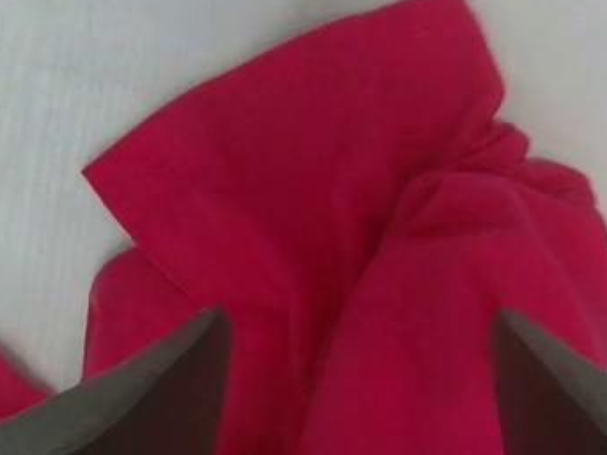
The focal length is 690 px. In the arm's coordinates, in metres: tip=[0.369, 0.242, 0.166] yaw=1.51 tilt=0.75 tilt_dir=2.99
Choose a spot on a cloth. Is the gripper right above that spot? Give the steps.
Cloth: pixel (336, 191)
Spot straight below the gripper: (331, 244)
Gap right in the image ≈ 0.003 m
Gap up in the image ≈ 0.022 m
Image right, in the arm's axes = (cos(yaw), sin(yaw)) = (cos(1.51), sin(1.51)) = (0.061, 0.998)
Image up, in the arm's axes = (-sin(yaw), cos(yaw)) = (-0.998, 0.061)
Move = gap right × image right + gap up × image up = 0.003 × (0.061, 0.998) + 0.022 × (-0.998, 0.061) = (-0.022, 0.004) m
Goal = tip + move = (0.369, 0.242) + (-0.022, 0.004) = (0.347, 0.246) m
Length of the move = √((-0.022)² + 0.004²) = 0.022 m
Lined up (within 0.02 m)? 0.022 ≥ 0.02, so no
